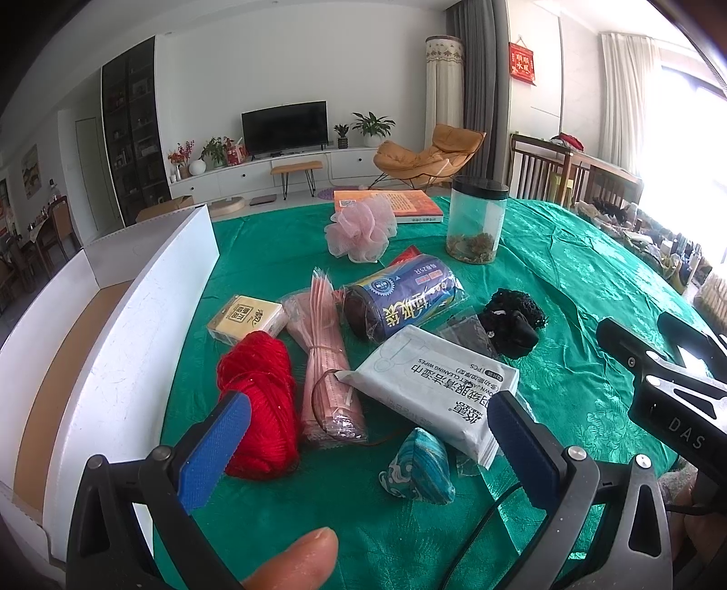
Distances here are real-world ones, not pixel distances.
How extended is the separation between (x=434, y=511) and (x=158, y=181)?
136.79 inches

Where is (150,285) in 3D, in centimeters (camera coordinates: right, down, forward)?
(-20.5, -2.5, 20.5)

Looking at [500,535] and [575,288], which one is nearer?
[500,535]

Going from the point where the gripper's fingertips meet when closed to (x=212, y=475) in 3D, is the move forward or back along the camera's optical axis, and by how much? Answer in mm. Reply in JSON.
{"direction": "back", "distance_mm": 62}

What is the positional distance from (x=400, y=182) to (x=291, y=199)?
1.014m

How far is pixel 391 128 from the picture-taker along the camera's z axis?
8.075 ft

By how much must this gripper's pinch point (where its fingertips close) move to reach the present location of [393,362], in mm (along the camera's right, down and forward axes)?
(19, 2, 70)

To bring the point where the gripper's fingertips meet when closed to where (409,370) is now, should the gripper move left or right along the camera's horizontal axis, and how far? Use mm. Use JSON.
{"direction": "right", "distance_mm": 30}

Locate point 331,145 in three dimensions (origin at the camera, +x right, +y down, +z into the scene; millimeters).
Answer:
(-374, -1719, 2504)

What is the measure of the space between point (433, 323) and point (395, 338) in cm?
6.7

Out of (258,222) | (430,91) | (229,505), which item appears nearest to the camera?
(229,505)

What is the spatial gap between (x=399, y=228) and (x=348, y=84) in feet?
8.821

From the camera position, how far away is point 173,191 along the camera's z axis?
2243mm

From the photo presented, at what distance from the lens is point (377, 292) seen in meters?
0.239

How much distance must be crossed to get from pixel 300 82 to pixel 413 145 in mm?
1373

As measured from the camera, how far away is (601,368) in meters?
0.216

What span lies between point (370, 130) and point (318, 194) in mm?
884

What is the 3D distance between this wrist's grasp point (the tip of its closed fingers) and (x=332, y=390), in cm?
6.5

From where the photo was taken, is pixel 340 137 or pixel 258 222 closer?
pixel 258 222

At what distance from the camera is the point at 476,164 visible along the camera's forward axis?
7.431 ft

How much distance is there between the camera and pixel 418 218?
0.495 metres

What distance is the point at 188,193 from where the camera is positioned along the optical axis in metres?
2.308

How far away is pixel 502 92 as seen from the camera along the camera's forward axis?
167.1cm

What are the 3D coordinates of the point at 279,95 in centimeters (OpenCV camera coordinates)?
(-87.8, -215.8, 205.0)

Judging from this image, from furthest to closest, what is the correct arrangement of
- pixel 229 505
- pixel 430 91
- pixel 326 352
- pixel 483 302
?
pixel 430 91, pixel 483 302, pixel 326 352, pixel 229 505

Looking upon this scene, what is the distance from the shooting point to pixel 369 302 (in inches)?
9.14

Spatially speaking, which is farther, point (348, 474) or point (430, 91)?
point (430, 91)
